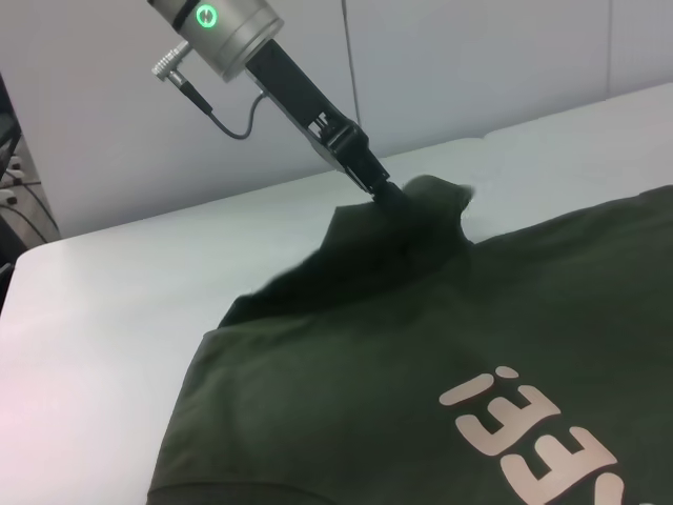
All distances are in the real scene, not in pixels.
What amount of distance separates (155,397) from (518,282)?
0.283m

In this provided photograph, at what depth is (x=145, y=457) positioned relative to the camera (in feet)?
1.289

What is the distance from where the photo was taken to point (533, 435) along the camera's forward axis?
34.8 centimetres

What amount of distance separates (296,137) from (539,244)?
378 mm

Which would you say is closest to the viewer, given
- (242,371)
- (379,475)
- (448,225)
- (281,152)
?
(379,475)

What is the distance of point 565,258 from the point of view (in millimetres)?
523

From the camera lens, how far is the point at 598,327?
1.410 ft

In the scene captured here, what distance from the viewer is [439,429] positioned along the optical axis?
1.200ft

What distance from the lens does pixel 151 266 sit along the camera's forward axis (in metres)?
0.646

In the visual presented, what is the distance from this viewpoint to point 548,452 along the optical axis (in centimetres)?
33.5

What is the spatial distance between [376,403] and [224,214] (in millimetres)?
414

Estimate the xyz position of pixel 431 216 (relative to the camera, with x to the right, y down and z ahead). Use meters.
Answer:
(0.078, -0.034, 0.556)

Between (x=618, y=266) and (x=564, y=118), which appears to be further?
(x=564, y=118)

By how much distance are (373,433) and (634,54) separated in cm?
77.2

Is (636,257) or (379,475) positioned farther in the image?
(636,257)

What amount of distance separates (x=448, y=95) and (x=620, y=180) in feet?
0.919

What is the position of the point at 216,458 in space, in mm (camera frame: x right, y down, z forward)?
(-73, 117, 369)

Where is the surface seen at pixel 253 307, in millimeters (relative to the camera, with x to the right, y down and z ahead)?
(-72, 43, 515)

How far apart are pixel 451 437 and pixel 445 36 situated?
0.599 metres

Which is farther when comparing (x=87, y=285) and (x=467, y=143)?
(x=467, y=143)

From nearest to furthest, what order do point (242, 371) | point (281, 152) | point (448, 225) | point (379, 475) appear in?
point (379, 475)
point (242, 371)
point (448, 225)
point (281, 152)

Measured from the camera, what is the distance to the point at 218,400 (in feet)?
1.368

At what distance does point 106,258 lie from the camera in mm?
683
